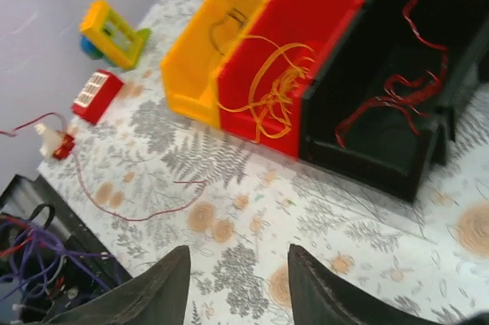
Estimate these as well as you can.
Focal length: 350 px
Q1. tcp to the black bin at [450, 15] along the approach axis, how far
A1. 239 millimetres

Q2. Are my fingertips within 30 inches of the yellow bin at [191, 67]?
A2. Yes

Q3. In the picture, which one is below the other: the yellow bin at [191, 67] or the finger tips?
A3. The finger tips

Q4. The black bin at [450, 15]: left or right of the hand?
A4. Right

